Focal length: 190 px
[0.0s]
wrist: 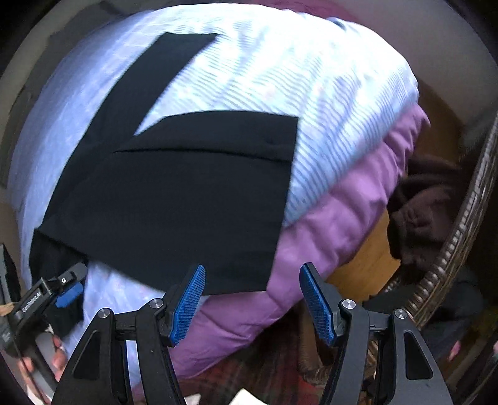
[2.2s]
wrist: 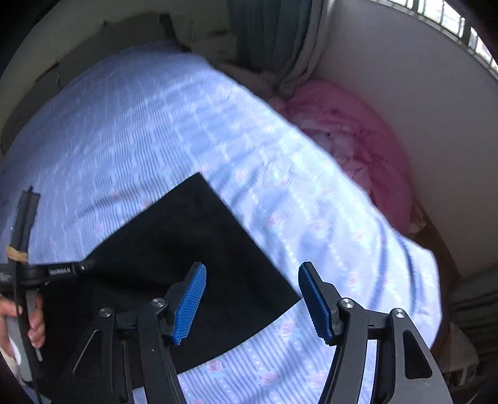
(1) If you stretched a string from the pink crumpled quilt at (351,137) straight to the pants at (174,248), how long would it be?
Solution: 33.4 inches.
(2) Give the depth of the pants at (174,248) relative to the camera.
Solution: 8.9 inches.
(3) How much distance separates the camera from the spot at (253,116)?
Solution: 13.4 inches.
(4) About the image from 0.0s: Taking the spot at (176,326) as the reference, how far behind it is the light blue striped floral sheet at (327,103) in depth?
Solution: 4.3 inches.
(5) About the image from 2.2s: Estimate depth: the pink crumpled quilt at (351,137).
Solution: 29.3 inches.
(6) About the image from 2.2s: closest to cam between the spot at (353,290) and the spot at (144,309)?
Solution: The spot at (144,309).
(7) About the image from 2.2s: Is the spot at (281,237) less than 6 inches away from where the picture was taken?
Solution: No.
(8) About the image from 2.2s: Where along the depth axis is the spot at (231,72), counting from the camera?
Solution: 40.3 inches.
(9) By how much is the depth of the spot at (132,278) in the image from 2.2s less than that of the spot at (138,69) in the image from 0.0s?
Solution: 1.6 inches.
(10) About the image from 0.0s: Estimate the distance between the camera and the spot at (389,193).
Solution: 9.3 inches.
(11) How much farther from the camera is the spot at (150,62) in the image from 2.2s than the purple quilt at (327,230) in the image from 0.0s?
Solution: 15.7 inches.
